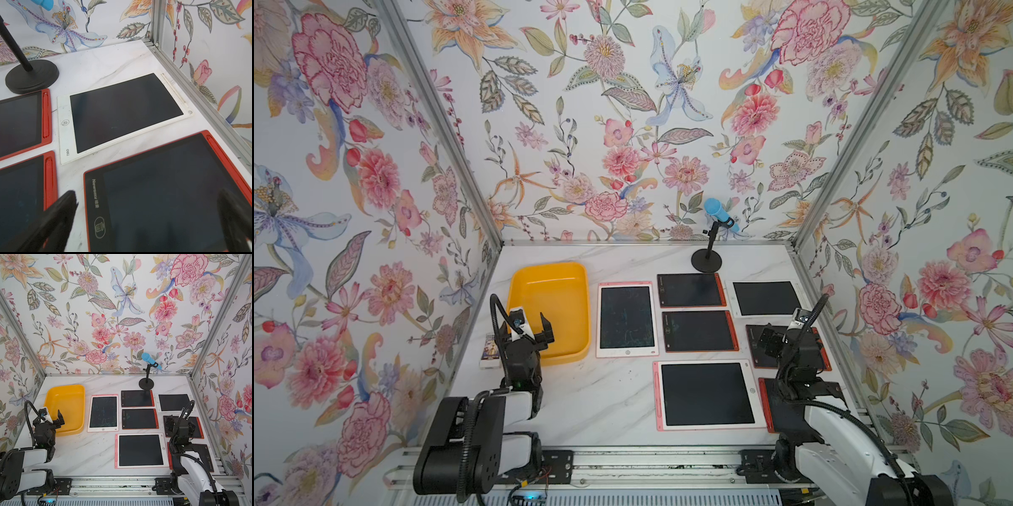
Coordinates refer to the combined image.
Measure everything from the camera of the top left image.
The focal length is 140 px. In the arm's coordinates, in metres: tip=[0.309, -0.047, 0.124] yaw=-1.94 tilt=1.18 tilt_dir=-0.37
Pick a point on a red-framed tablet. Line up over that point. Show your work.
Red-framed tablet: at (165, 170)
Going straight down, the gripper lands at: (145, 224)
Gap right in the image ≈ 0.031 m
Gap up in the image ≈ 0.066 m
Image right, in the arm's axes = (cos(yaw), sin(yaw)) = (cos(-1.94), sin(-1.94)) = (-0.361, -0.933)
Image up, in the arm's axes = (-sin(yaw), cos(yaw)) = (0.933, -0.361)
Move = gap right × image right + gap up × image up = 0.031 × (-0.361, -0.933) + 0.066 × (0.933, -0.361) = (0.050, -0.053) m
Goal = tip + move = (0.309, -0.047) + (0.050, -0.053) = (0.359, -0.100) m
Distance to move = √(0.050² + (-0.053)²) = 0.073 m
Lined up already (within 0.02 m)? 0.073 ≥ 0.02, so no
